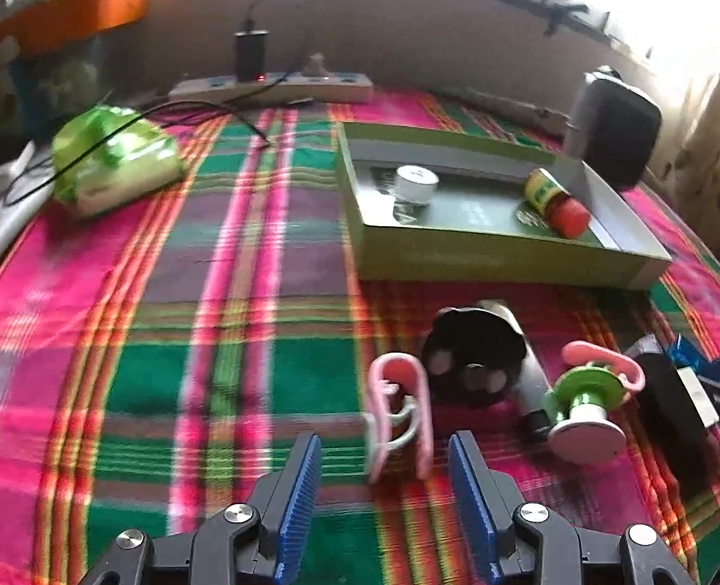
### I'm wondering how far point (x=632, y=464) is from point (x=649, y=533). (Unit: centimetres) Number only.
10.8

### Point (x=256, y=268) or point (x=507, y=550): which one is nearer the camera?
point (x=507, y=550)

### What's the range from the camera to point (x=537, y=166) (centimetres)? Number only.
31.1

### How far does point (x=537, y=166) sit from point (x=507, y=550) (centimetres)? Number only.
33.3

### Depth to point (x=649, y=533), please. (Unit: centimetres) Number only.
5.2

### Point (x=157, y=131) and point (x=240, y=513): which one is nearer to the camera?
point (x=240, y=513)

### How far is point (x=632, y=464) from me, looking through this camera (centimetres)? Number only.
13.1

